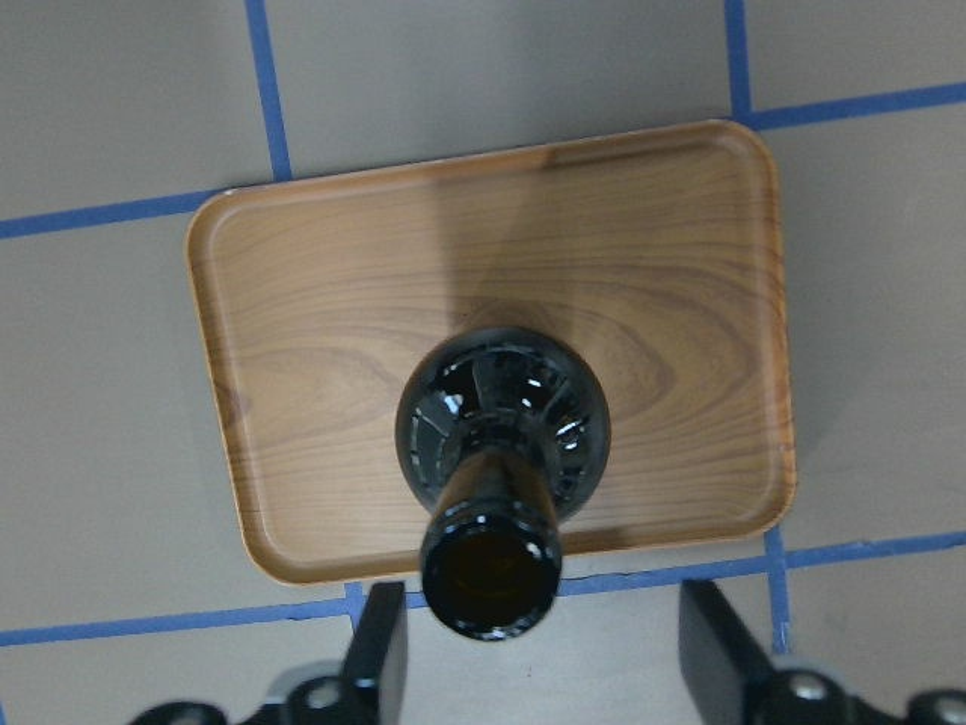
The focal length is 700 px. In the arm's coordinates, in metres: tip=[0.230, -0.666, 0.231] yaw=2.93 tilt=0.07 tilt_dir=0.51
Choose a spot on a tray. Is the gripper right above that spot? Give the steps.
Tray: at (628, 248)
Spot straight below the gripper: (531, 406)
Error right in the picture: about 0.051 m
Error up in the picture: about 0.086 m
Picture right, in the arm's axes = (cos(yaw), sin(yaw)) = (cos(2.93), sin(2.93)) = (-0.978, 0.210)
Picture up, in the arm's axes = (-sin(yaw), cos(yaw)) = (-0.210, -0.978)
Move = error right * picture right + error up * picture up = 0.051 * (-0.978, 0.210) + 0.086 * (-0.210, -0.978) = (-0.068, -0.073) m
New position = tip + move = (0.230, -0.666) + (-0.068, -0.073) = (0.162, -0.739) m
Distance to move = sqrt((-0.068)^2 + (-0.073)^2) = 0.100 m
Lined up (within 0.02 m)? 0.100 >= 0.02, so no
